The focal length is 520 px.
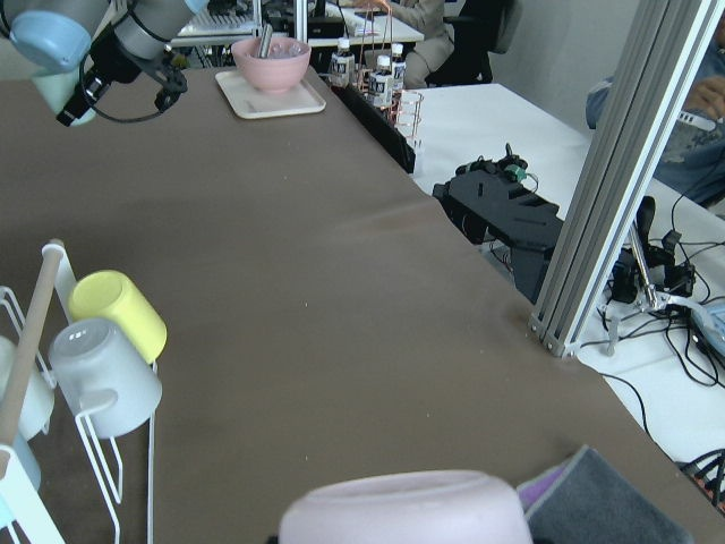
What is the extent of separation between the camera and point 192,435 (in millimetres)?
545

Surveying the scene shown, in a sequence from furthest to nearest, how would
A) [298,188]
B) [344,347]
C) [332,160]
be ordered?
1. [332,160]
2. [298,188]
3. [344,347]

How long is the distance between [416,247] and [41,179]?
682 mm

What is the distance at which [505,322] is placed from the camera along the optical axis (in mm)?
708

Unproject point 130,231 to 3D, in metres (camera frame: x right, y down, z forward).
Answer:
(-0.369, -0.061, 0.830)

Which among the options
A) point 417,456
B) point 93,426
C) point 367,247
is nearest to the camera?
point 93,426

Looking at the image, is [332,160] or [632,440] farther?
[332,160]

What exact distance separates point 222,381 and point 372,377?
0.173m

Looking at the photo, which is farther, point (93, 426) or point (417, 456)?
point (417, 456)

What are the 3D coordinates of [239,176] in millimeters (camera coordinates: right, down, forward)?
(-236, -179, 994)

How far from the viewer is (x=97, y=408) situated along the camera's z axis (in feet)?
1.321

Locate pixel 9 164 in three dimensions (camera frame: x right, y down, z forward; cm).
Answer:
(-66.2, -19.7, 97.6)

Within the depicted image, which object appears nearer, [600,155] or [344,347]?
[600,155]

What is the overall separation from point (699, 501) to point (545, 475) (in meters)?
0.152

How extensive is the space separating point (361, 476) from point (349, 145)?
2.532 ft

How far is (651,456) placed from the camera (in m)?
0.553

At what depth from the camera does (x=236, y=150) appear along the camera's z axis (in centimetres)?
108.1

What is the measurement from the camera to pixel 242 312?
698 millimetres

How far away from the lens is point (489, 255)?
3.036 feet

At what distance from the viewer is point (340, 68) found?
138.9 centimetres

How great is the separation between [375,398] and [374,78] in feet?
2.977

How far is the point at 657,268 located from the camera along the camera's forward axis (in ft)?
3.013

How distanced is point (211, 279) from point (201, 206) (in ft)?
0.664
